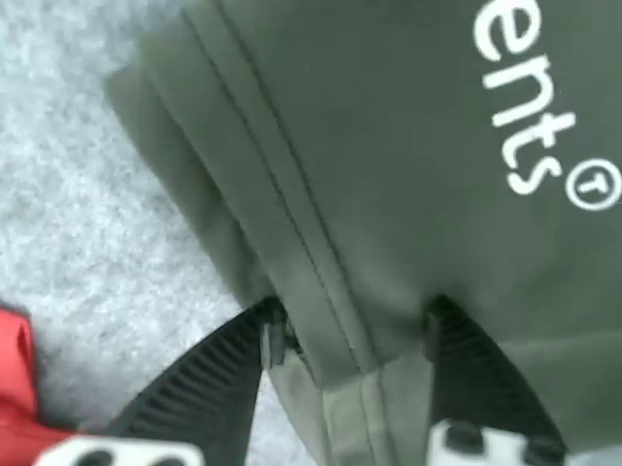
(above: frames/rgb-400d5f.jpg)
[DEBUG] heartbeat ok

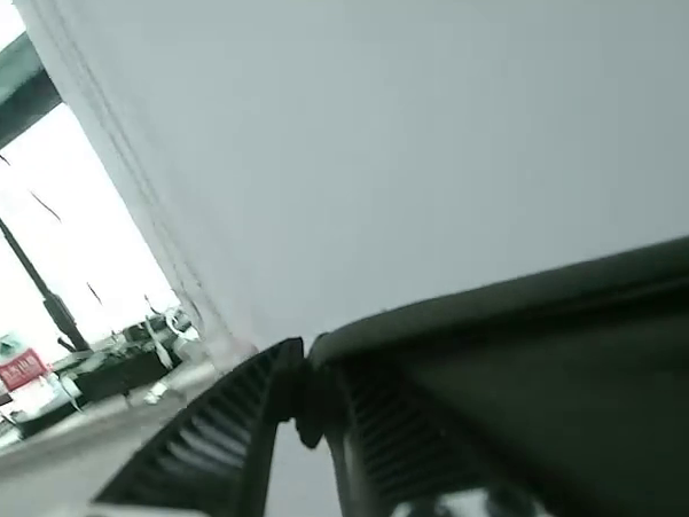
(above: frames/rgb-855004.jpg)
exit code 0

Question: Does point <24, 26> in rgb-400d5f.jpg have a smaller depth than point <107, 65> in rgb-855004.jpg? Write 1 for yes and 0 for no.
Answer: 1

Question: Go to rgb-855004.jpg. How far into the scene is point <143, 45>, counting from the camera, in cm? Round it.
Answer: 57

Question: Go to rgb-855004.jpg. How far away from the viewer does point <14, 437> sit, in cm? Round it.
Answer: 80

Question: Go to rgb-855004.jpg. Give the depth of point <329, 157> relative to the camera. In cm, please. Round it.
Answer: 56

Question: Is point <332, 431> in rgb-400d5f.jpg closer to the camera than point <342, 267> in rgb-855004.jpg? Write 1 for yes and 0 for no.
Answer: 1

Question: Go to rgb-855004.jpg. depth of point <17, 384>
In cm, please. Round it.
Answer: 81

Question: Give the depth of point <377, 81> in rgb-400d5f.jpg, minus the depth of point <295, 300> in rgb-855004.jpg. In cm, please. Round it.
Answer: -51

